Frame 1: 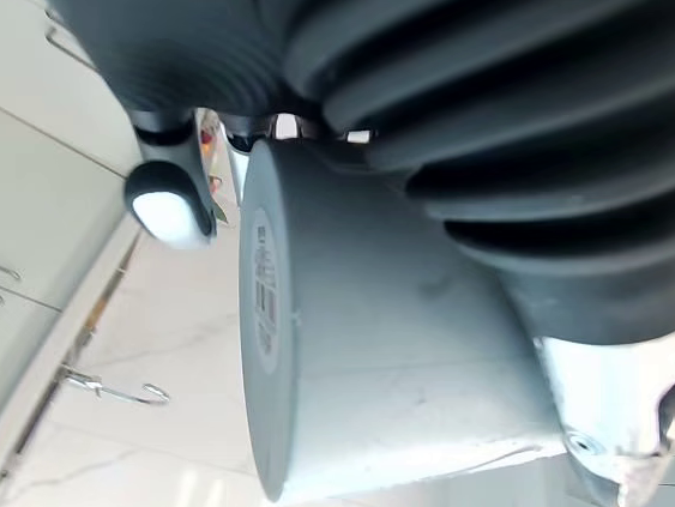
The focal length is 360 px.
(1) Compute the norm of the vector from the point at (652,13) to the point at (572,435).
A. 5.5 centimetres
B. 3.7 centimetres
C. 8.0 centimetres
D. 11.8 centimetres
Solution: C
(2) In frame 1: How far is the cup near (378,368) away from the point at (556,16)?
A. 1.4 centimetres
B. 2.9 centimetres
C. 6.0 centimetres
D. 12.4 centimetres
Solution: C
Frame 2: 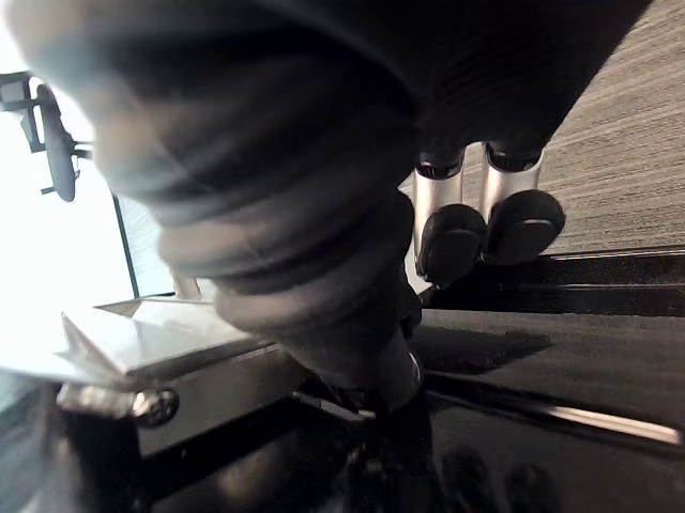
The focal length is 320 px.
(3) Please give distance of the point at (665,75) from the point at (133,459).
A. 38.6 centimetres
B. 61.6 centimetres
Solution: B
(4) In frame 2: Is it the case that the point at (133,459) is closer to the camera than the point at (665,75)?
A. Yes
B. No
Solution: A
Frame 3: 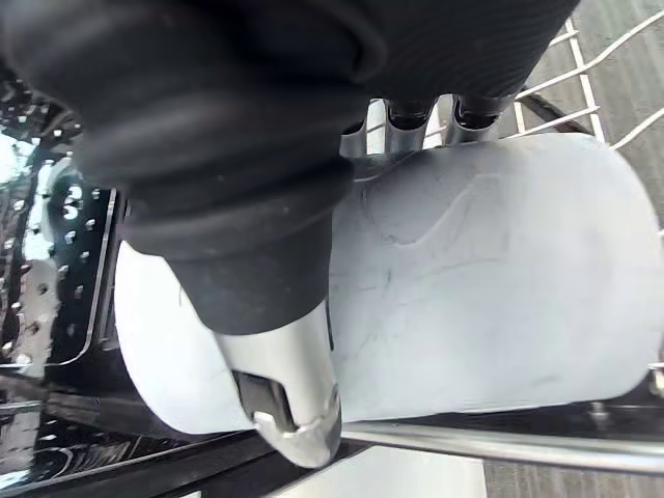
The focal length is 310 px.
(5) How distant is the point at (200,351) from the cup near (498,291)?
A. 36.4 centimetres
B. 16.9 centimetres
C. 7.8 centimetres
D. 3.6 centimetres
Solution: C
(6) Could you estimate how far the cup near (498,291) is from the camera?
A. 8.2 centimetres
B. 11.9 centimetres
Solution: A
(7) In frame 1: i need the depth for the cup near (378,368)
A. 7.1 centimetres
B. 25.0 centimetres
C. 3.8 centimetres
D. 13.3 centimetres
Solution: A
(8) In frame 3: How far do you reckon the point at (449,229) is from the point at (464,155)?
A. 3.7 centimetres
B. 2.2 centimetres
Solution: B
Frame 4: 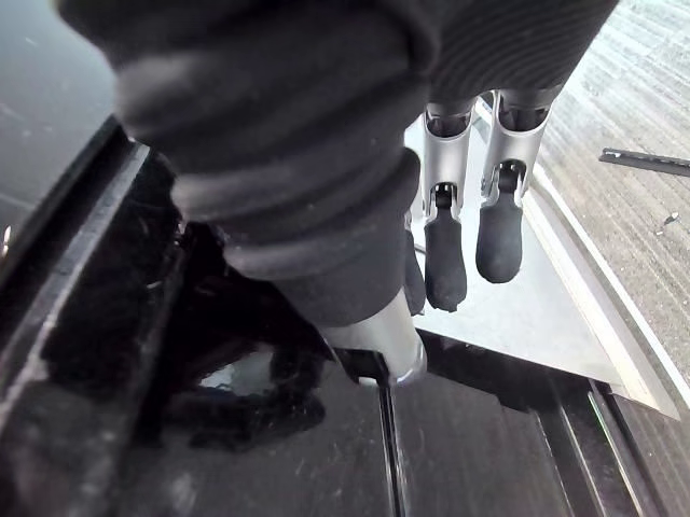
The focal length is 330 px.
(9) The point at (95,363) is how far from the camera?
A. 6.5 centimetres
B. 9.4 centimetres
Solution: A
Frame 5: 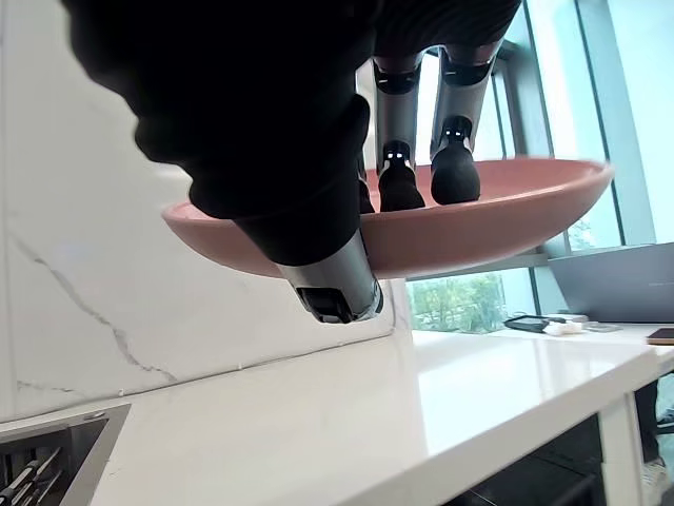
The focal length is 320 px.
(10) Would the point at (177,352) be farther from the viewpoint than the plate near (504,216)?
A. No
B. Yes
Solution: B
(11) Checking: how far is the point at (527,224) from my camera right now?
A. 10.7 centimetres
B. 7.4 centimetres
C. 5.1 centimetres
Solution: A
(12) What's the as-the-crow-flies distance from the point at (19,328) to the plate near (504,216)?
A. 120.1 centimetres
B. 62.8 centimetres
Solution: B
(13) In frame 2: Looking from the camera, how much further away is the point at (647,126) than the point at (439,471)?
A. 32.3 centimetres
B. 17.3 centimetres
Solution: A
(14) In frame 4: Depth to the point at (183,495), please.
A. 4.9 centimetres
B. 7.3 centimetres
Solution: B
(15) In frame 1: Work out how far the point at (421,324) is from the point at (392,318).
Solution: 0.6 centimetres.
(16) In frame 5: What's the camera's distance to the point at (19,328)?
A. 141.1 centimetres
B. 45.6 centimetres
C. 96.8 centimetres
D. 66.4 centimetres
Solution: B
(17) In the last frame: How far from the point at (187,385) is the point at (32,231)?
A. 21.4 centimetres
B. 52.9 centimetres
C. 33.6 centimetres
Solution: C
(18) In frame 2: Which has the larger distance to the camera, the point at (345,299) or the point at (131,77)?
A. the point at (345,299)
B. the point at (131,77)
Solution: A
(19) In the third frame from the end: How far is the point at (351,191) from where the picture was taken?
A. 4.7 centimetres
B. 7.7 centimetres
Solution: B
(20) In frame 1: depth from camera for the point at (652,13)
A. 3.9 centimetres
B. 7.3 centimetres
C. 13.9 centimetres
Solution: A
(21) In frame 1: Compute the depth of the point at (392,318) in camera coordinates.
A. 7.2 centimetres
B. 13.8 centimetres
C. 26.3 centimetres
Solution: A
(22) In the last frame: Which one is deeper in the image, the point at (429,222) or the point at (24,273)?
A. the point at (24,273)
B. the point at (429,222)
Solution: A
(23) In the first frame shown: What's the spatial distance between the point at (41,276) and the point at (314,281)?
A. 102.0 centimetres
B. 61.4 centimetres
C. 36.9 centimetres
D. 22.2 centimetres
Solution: A
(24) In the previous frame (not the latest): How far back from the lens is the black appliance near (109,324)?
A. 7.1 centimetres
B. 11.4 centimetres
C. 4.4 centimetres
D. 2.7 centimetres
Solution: A
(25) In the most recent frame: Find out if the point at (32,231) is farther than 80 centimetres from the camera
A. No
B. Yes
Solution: A
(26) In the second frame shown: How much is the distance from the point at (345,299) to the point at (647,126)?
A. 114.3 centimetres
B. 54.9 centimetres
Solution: B
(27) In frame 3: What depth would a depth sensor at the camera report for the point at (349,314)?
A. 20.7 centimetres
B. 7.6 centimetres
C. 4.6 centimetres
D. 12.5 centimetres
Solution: B
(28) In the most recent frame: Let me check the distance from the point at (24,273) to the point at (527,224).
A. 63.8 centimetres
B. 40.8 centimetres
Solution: A
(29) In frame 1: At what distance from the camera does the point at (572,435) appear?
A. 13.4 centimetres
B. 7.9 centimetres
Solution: B
